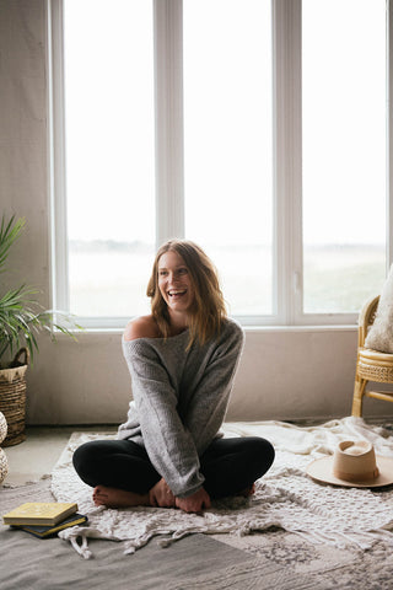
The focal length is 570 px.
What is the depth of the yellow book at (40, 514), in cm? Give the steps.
Opposite edges: (6, 513), (75, 512)
Actual size ≈ 20.3 cm
Apparent size = √((75 - 6)² + (513 - 512)²) = 69 px
Depth = focal length · actual size / apparent size = 570 · 20.3 / 69 = 167.7 cm
